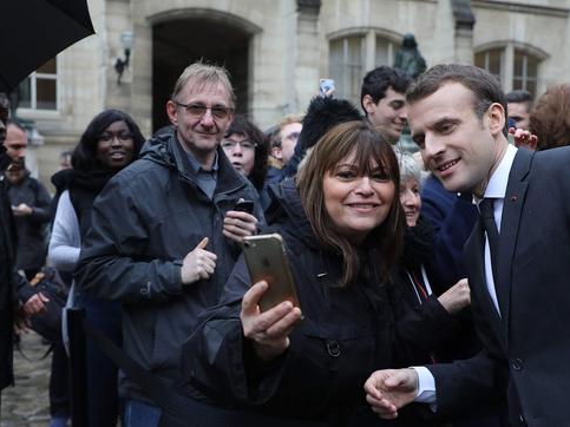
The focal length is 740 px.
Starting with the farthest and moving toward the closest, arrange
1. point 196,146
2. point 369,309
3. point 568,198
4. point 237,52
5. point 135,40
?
point 237,52
point 135,40
point 196,146
point 369,309
point 568,198

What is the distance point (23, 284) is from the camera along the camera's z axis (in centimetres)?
424

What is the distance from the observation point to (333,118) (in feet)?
10.4

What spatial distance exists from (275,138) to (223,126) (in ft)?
8.30

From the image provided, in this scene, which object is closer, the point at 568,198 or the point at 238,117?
the point at 568,198

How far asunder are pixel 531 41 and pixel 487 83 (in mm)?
19939

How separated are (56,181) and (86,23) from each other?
1.74 meters

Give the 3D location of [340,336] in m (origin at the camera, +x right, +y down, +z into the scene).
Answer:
(0.16, 0.36, 2.19)

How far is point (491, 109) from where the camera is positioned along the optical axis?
6.98 feet

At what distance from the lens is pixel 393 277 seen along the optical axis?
2.42m

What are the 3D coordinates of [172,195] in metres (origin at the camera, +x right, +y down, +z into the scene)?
(-0.47, -0.08, 3.15)

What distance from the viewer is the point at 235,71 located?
19.4m

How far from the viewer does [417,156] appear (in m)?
3.43

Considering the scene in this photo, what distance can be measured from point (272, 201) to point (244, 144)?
2.24 metres

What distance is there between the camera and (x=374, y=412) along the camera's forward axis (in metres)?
2.29

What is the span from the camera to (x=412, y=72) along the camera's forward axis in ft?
40.1

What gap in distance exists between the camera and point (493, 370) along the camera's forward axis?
91.9 inches

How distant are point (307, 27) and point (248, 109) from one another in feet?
7.83

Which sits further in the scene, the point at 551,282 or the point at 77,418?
the point at 77,418

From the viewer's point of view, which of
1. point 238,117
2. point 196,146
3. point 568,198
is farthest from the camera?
point 238,117

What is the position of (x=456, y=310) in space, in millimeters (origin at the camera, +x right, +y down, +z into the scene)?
(566, 322, 2442)

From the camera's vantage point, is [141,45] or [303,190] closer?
[303,190]

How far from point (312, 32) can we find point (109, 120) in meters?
13.6
